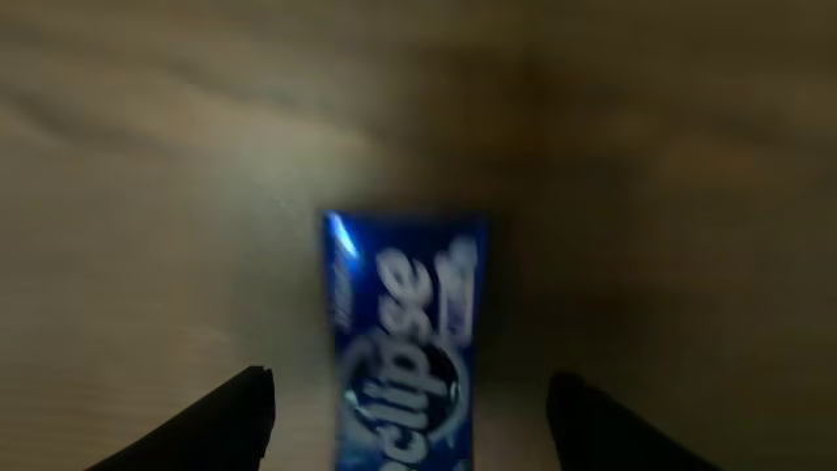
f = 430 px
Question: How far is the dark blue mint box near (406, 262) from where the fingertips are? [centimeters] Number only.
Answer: 2.6

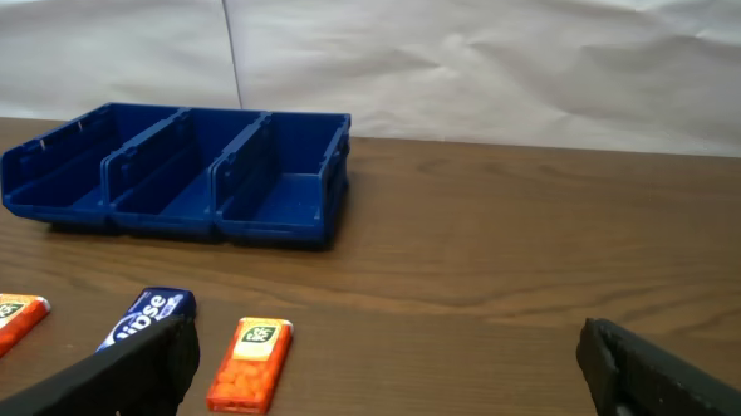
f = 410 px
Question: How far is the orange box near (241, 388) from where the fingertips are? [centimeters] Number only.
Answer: 19.9

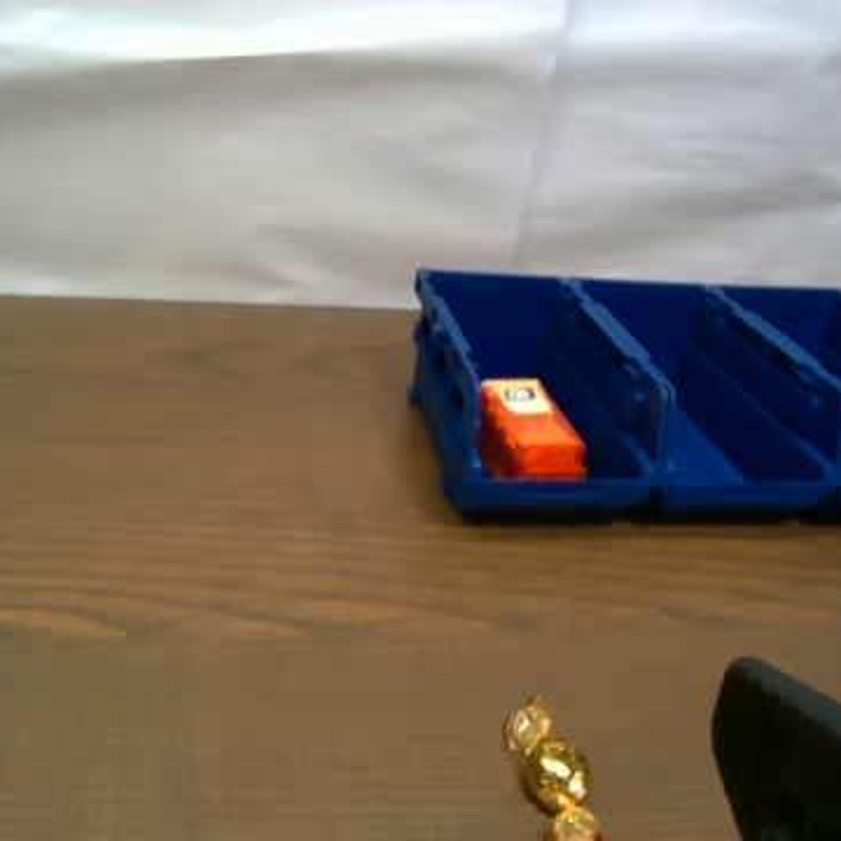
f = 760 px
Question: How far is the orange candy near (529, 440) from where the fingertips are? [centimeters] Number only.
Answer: 30.9

